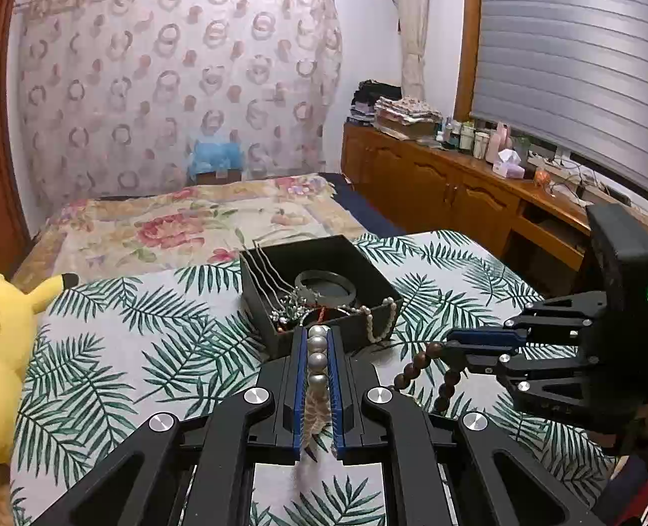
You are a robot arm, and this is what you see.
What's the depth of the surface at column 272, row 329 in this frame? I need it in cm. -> Roughly 24.6 centimeters.
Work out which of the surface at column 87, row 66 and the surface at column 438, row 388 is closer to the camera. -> Pretty sure it's the surface at column 438, row 388.
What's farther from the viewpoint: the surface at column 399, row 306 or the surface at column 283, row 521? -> The surface at column 399, row 306 is deeper.
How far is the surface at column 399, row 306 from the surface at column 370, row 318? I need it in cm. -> Best guess: 4.0 centimeters.
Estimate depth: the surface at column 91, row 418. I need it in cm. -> It's roughly 18.7 centimeters from the lens.
